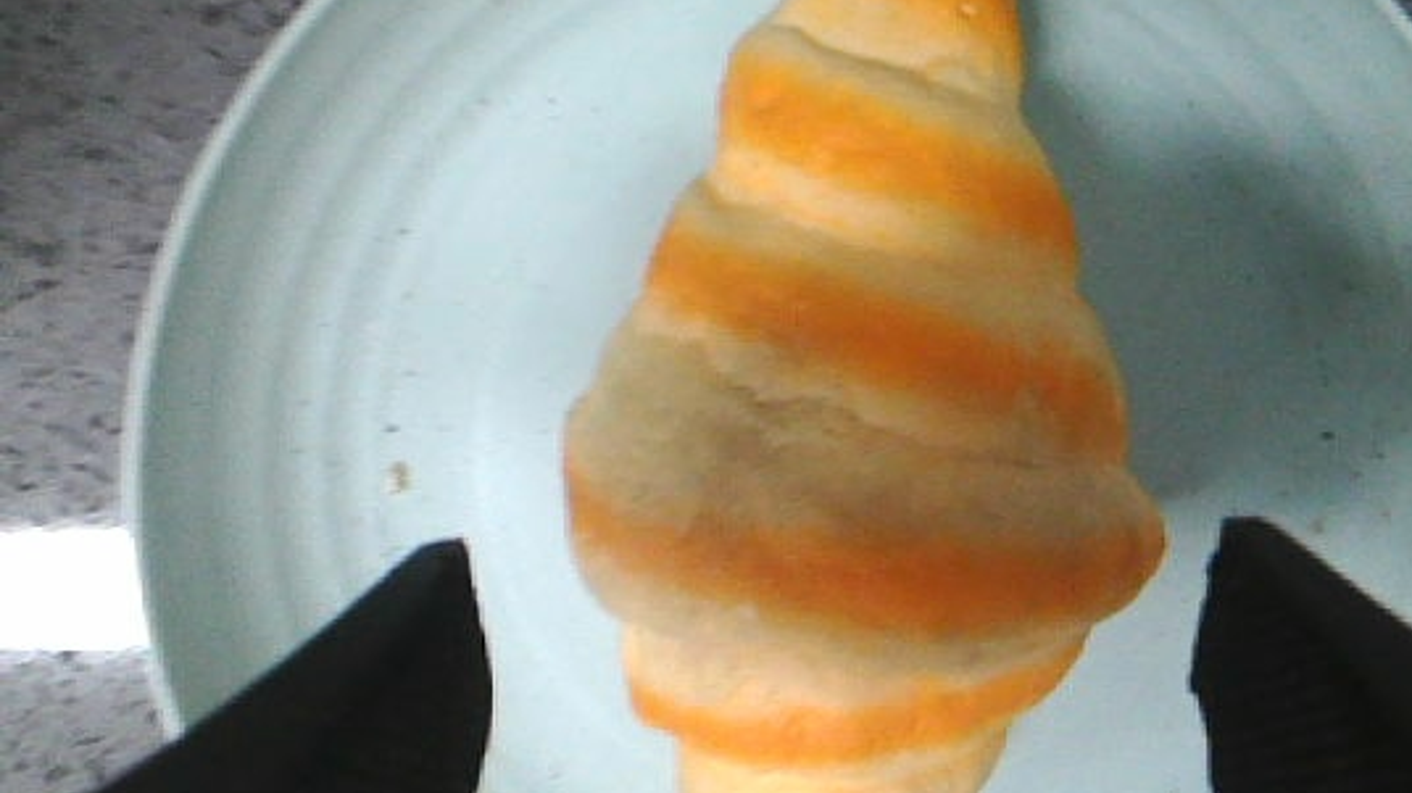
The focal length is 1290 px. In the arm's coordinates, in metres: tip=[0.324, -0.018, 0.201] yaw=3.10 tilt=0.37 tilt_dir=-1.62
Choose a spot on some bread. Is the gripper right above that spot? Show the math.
Bread: pixel (857, 509)
Spot straight below the gripper: (855, 539)
Gap right in the image ~ 0.000 m
Gap up in the image ~ 0.003 m
Image right, in the arm's axes = (cos(yaw), sin(yaw)) = (cos(3.10), sin(3.10)) = (-0.999, 0.042)
Image up, in the arm's axes = (-sin(yaw), cos(yaw)) = (-0.042, -0.999)
Move = gap right * image right + gap up * image up = 0.000 * (-0.999, 0.042) + 0.003 * (-0.042, -0.999) = (0.000, -0.003) m
New position = tip + move = (0.324, -0.018) + (0.000, -0.003) = (0.324, -0.021) m
Distance to move = sqrt(0.000**2 + (-0.003)**2) = 0.003 m
Lined up (within 0.02 m)? 0.003 < 0.02, so yes
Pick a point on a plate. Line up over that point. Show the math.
Plate: pixel (430, 193)
Spot straight below the gripper: (855, 539)
Gap right in the image ~ -0.065 m
Gap up in the image ~ 0.047 m
Image right, in the arm's axes = (cos(yaw), sin(yaw)) = (cos(3.10), sin(3.10)) = (-0.999, 0.042)
Image up, in the arm's axes = (-sin(yaw), cos(yaw)) = (-0.042, -0.999)
Move = gap right * image right + gap up * image up = -0.065 * (-0.999, 0.042) + 0.047 * (-0.042, -0.999) = (0.063, -0.050) m
New position = tip + move = (0.324, -0.018) + (0.063, -0.050) = (0.387, -0.068) m
Distance to move = sqrt(0.063**2 + (-0.050)**2) = 0.080 m
Already lined up (within 0.02 m)? 0.080 >= 0.02, so no
